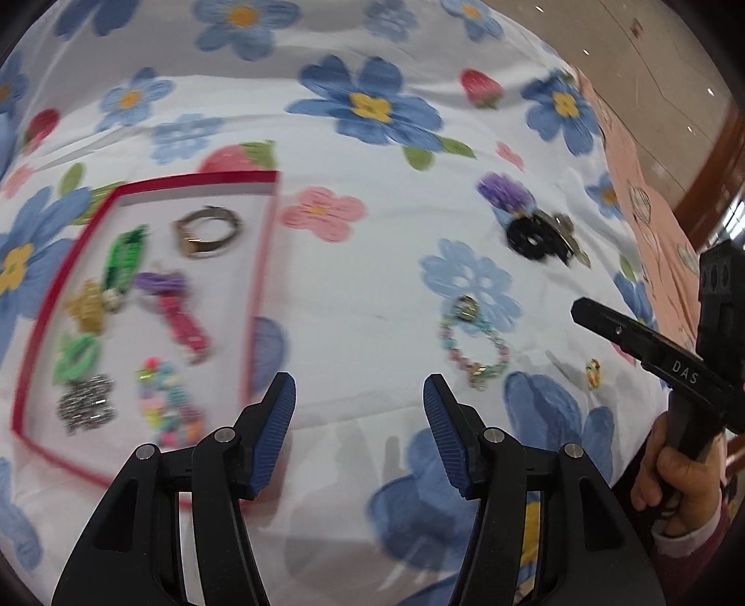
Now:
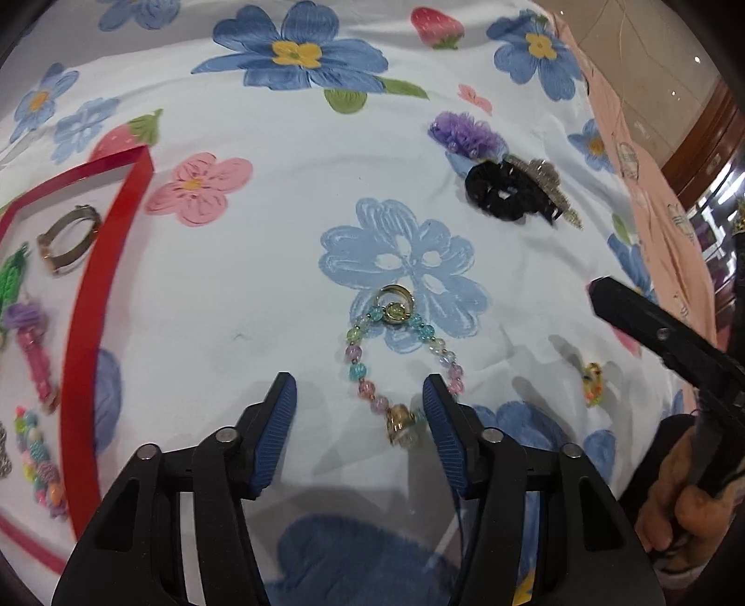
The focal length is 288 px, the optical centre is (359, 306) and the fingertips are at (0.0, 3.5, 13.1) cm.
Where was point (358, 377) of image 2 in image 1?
[449, 346]
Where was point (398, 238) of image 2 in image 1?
[465, 267]
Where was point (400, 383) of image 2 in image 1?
[474, 353]
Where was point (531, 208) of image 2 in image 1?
[551, 250]
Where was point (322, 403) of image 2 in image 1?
[431, 361]
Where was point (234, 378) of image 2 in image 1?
[378, 343]
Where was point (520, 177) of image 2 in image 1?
[545, 227]
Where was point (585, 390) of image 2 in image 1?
[588, 377]
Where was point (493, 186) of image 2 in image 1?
[525, 235]
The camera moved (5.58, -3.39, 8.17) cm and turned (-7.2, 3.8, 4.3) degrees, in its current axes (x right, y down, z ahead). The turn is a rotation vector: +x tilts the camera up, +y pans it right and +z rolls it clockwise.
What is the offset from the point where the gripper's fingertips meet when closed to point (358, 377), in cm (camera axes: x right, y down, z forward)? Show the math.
Match in image 1: (449, 346)
Lens distortion: small
Corrected for the turn = (449, 346) rotated by (7.2, -3.8, -4.3) degrees = (429, 303)
Disparity in y = 303 - 377 = -74 px
Pixels from centre = 303 - 306 = -3 px
Depth = (focal length × move down - pixels from centre × move ahead) / disparity = (288 × (-3.39) - (-3) × 8.17) / (-74) = (-976.32 - (-24.51)) / (-74) = -951.81 / (-74) = 12.9 cm
Right of the camera = (x - centre x) × depth / focal length = (358 - 359) × 12.9 / 288 = 0.0 cm
Down from the camera = (y - centre y) × depth / focal length = (377 - 306) × 12.9 / 288 = 3.2 cm
From the fingertips = (right, down, depth) - fingertips = (0.0, 3.2, 12.9) - (0.0, 3.5, 13.1) = (0.0, -0.3, -0.2) cm
Between the fingers? yes
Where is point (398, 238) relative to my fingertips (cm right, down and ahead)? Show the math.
Match in image 1: (465, 267)
Lens distortion: too large to triangulate
Depth by eye ≈ 18.2 cm
Right of the camera ≈ 2.6 cm
Down from the camera ≈ -4.4 cm
From the fingertips = (right, down, depth) - fingertips = (2.6, -4.4, 18.2) - (0.0, 3.5, 13.1) = (2.6, -7.9, 5.1) cm
Between the fingers? no
